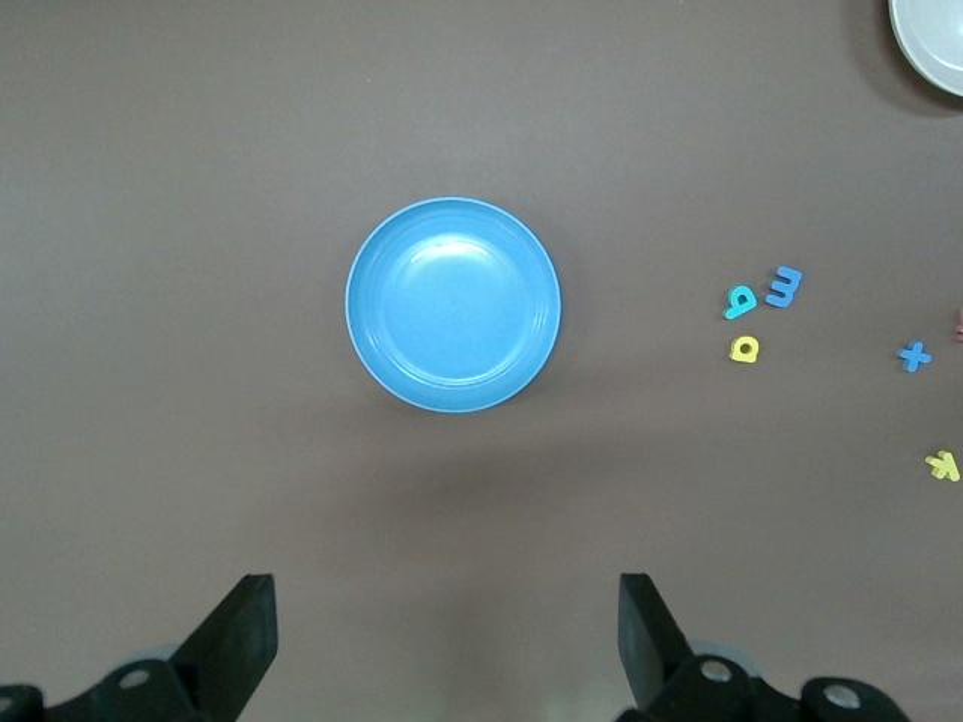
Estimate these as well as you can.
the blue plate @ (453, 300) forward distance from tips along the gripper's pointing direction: 39.2 centimeters
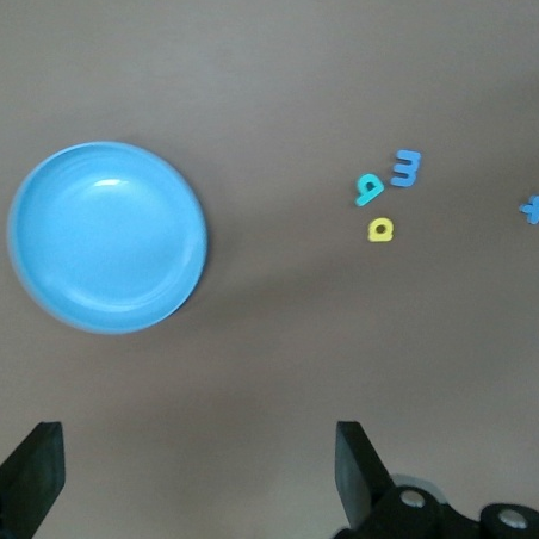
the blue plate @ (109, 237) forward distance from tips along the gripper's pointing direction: 32.3 centimeters
